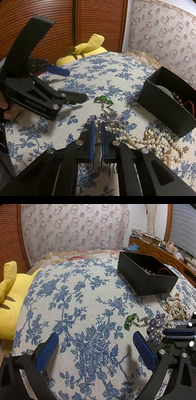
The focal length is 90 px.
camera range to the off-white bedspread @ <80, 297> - 7.0 inches
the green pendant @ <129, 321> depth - 5.6 inches
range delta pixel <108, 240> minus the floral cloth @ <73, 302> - 63.4 inches
